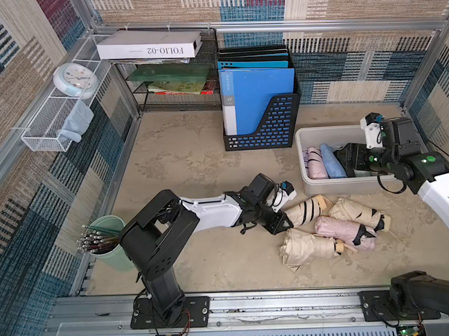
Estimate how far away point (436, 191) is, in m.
0.50
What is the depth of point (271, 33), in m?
1.01
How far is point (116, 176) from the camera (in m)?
1.08
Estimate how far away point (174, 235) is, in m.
0.47
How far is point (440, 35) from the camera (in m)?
0.99
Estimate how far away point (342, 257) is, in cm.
83.7
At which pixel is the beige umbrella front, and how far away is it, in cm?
(298, 248), 79.6 cm
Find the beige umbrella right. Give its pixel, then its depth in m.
(343, 207), 0.875 m
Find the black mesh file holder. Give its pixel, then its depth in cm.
(279, 129), 100.7 cm
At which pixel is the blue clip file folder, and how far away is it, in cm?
(246, 94), 94.2 cm
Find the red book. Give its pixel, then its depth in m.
(208, 88), 1.031 m
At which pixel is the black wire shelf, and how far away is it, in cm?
(159, 85), 102.6 cm
